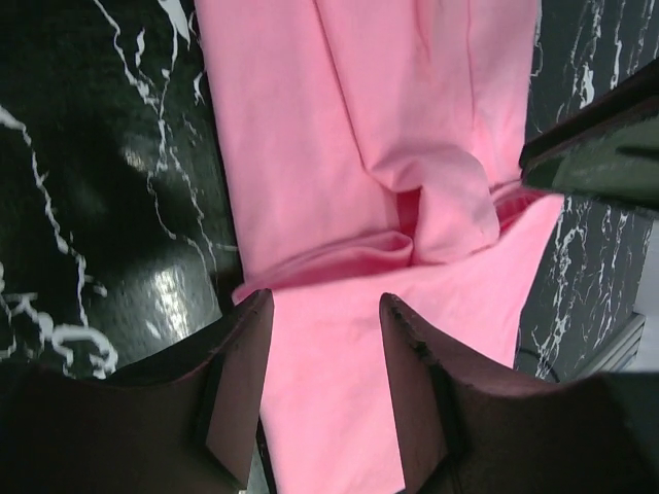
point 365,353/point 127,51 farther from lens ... point 365,353
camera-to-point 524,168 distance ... 0.171 m
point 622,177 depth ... 0.159 m
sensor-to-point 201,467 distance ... 0.072 m
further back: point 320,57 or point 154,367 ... point 320,57
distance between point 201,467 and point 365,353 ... 0.169 m
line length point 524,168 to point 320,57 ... 0.103 m
